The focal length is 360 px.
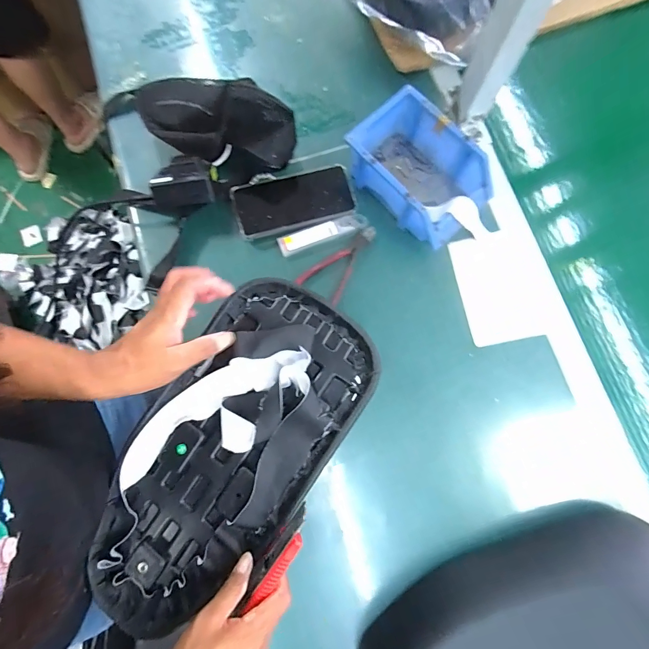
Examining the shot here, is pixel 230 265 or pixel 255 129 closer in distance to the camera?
pixel 255 129

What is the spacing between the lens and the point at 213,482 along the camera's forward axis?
37.9 cm

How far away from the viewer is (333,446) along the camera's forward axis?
362 millimetres

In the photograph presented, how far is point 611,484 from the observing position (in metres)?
0.436

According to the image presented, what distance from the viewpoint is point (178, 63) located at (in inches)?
23.00

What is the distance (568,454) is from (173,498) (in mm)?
465

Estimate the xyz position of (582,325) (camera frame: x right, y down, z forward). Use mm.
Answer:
(357, 2, 498)

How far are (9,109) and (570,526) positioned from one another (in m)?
1.979

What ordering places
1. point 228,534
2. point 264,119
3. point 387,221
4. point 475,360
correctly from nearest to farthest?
1. point 228,534
2. point 264,119
3. point 475,360
4. point 387,221

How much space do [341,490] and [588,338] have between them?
0.394 m

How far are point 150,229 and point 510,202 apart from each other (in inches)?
20.49

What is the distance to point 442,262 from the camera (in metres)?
0.517

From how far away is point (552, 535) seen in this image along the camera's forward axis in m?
0.415

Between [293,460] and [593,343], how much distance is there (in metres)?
0.436

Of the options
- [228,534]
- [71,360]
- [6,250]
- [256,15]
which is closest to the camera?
[71,360]

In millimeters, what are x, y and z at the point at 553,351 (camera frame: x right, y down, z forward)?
(307, 37, 482)

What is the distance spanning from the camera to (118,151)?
1.786 feet

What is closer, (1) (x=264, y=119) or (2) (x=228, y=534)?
(2) (x=228, y=534)

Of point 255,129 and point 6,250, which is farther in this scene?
point 6,250

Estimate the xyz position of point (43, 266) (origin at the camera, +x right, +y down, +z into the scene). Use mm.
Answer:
(-1024, -212, 1309)

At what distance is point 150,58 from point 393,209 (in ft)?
1.548

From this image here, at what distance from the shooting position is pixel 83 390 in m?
0.294

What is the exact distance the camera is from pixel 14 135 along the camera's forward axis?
4.304ft
